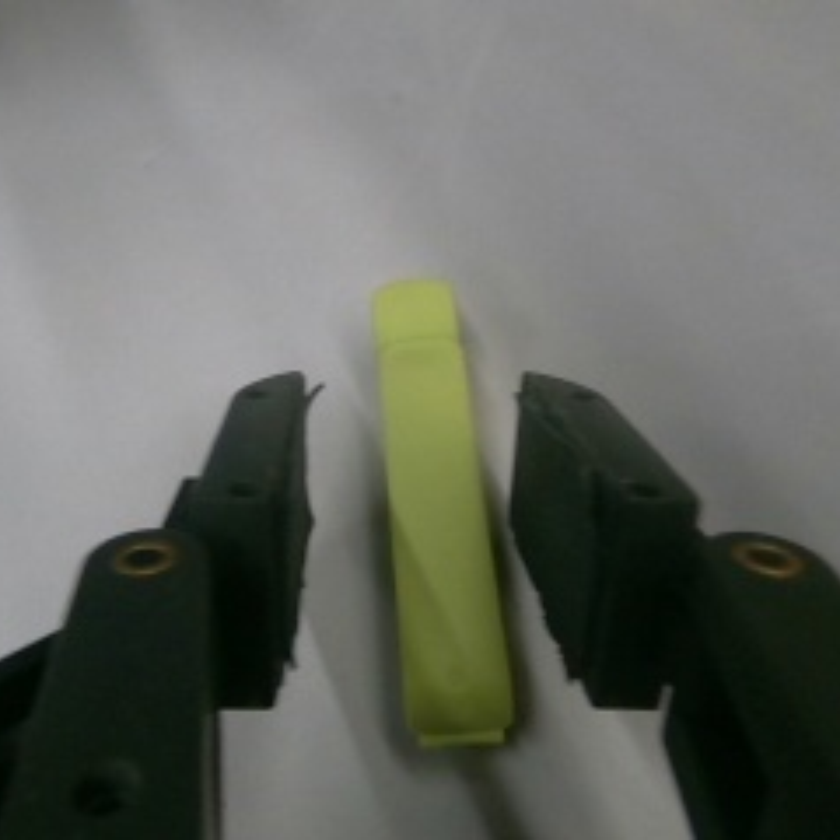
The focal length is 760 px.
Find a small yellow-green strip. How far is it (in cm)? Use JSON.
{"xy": [439, 526], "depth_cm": 10.1}
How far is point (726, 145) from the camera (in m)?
0.142
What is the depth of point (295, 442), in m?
0.085
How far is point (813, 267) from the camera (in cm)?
12.7
